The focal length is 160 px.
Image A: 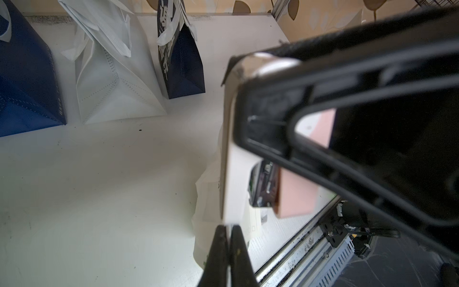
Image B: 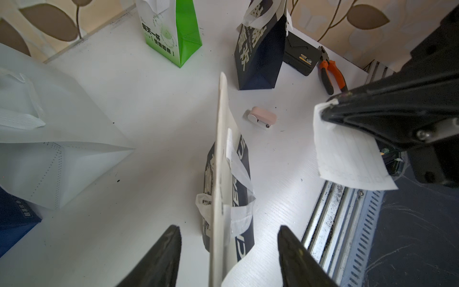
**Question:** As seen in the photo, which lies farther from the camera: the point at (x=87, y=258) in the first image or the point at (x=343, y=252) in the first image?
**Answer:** That would be the point at (x=343, y=252) in the first image.

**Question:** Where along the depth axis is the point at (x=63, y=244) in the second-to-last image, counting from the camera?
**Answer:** I'd say 25.7 cm.

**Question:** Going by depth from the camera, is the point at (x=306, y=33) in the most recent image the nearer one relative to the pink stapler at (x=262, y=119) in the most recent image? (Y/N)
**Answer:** N

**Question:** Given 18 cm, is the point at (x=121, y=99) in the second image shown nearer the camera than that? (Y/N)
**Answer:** N

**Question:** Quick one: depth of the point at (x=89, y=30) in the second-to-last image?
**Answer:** I'd estimate 19.4 cm.

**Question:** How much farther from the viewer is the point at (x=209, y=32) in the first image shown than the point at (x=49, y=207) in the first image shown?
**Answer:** Close to 27.9 cm.

